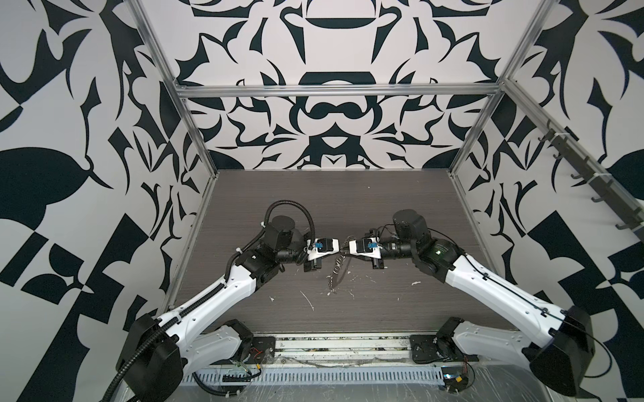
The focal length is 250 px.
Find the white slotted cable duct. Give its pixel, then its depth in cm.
(317, 376), 71.7 cm
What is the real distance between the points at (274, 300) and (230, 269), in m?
0.37
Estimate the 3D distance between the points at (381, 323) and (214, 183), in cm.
94.5
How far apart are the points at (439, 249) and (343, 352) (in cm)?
44.8
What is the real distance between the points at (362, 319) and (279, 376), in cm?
29.0
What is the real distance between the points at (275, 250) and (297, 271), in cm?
35.6
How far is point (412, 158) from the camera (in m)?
1.24
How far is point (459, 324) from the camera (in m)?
0.66
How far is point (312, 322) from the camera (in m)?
0.81
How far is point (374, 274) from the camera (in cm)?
90.6
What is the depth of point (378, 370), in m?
0.73
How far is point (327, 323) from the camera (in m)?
0.81
